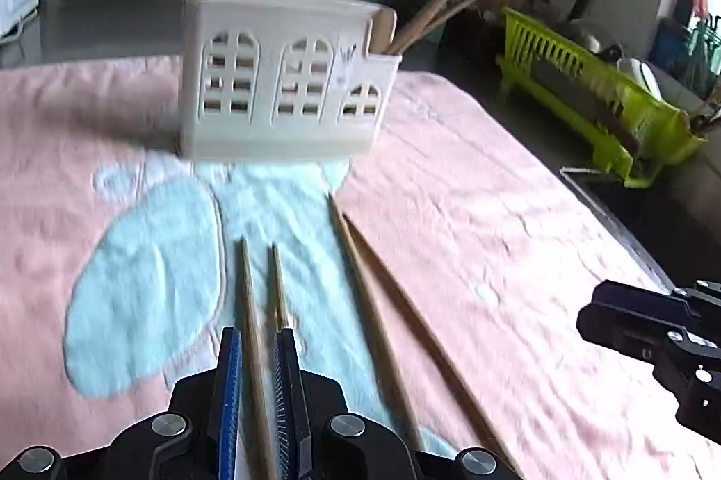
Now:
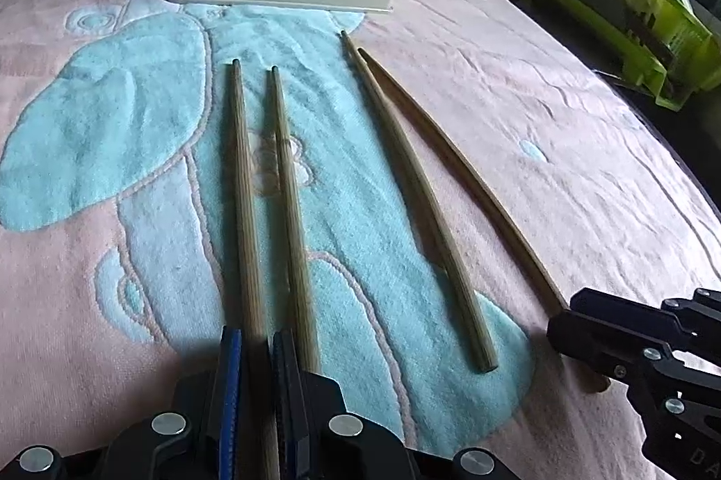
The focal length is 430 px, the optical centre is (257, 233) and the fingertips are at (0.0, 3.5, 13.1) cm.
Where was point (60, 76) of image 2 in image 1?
[98, 248]
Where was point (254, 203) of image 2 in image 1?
[263, 374]
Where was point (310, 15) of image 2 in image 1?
[302, 174]
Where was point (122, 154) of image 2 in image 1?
[163, 333]
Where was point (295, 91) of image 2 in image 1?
[290, 267]
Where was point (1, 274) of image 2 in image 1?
[87, 432]
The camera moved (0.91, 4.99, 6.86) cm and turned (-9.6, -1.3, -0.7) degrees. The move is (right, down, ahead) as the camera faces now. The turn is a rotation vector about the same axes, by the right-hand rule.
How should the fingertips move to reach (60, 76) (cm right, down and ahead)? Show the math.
Same point in image 1: (98, 248)
Lens distortion: too large to triangulate
Depth ≈ 20.7 cm
Right of the camera ≈ -10.8 cm
Down from the camera ≈ -8.7 cm
From the fingertips = (right, down, depth) − fingertips = (-10.8, -8.7, 20.7) − (0.0, 3.5, 13.1) = (-10.8, -12.2, 7.6) cm
Is that point where the fingertips would close? no
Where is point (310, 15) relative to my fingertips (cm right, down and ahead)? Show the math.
Same point in image 1: (302, 174)
Lens distortion: too large to triangulate
Depth ≈ 28.7 cm
Right of the camera ≈ 3.9 cm
Down from the camera ≈ -16.1 cm
From the fingertips = (right, down, depth) − fingertips = (3.9, -16.1, 28.7) − (0.0, 3.5, 13.1) = (3.9, -19.6, 15.6) cm
Is that point where the fingertips would close? no
